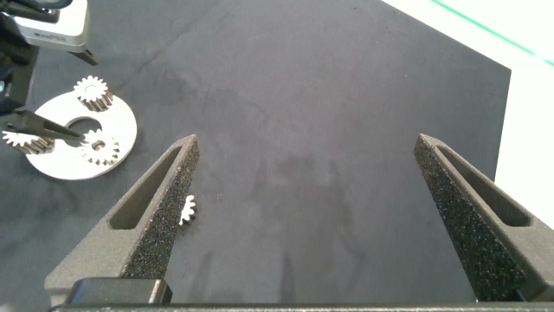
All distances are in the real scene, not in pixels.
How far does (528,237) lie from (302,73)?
1.552ft

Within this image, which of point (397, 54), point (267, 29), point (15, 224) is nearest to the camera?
point (15, 224)

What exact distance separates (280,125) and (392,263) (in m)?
0.269

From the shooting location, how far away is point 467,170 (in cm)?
9.9

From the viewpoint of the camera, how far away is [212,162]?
41.7 centimetres

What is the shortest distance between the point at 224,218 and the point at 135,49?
1.061 ft

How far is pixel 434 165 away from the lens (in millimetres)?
109

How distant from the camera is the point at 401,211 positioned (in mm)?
440

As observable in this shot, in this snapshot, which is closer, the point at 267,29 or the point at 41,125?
the point at 41,125

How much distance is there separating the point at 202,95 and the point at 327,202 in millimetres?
262

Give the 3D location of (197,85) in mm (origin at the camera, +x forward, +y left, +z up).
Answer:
(463, 137, 117)

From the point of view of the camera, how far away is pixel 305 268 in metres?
0.382

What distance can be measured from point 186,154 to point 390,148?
43.5cm

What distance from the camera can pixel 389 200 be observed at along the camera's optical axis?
44.4 cm

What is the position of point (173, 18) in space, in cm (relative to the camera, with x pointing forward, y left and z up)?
(50.9, 19.6, 25.1)

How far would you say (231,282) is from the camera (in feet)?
1.180

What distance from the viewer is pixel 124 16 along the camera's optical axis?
0.491m

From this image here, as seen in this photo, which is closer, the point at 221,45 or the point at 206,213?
the point at 206,213

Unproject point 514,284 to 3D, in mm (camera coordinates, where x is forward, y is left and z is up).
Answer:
(69, -58, -32)

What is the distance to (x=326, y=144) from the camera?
0.463 meters

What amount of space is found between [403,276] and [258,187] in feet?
0.805

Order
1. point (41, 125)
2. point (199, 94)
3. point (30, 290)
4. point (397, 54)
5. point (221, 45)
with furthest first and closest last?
point (397, 54), point (221, 45), point (199, 94), point (30, 290), point (41, 125)
